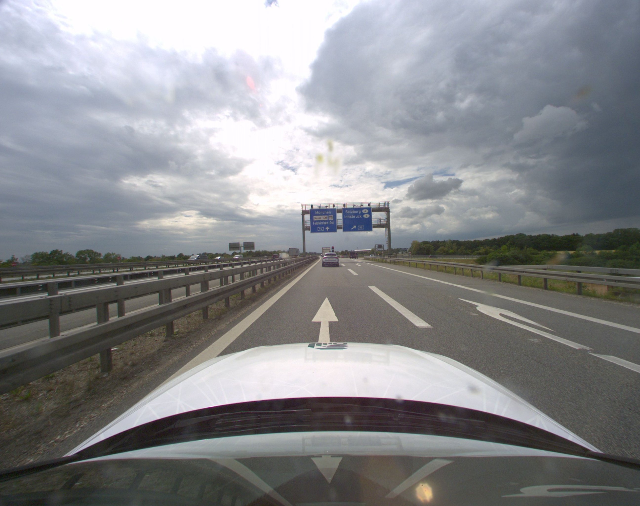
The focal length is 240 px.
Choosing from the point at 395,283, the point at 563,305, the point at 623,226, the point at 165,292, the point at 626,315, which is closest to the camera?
the point at 165,292

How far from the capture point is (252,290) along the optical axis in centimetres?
989

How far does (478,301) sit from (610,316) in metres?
2.51

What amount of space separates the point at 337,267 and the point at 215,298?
766 inches

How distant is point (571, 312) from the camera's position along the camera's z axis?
5641 mm

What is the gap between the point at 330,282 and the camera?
12.4 m

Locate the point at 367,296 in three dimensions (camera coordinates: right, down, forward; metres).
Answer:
(1.48, 1.52, 8.22)

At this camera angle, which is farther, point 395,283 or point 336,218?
point 336,218

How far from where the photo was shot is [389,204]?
42.9 metres

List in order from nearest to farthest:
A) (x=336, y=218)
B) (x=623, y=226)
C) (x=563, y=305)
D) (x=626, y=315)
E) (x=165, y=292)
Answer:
1. (x=165, y=292)
2. (x=626, y=315)
3. (x=563, y=305)
4. (x=623, y=226)
5. (x=336, y=218)

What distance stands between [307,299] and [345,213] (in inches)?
1411

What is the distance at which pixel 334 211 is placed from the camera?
1668 inches

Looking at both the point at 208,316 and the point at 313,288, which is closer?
the point at 208,316

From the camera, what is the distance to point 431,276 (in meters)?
14.4

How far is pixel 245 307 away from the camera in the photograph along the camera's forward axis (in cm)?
697

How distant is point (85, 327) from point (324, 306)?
4879 millimetres

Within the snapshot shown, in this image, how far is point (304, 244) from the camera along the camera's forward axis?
1681 inches

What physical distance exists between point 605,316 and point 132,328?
8971 mm

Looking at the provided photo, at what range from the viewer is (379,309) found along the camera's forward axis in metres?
6.31

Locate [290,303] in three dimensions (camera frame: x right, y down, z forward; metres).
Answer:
(-1.02, 1.54, 7.23)

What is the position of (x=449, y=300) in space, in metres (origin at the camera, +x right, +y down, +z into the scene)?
(3.81, 1.47, 7.32)

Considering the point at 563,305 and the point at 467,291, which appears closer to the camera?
the point at 563,305

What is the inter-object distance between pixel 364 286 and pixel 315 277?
15.8 ft
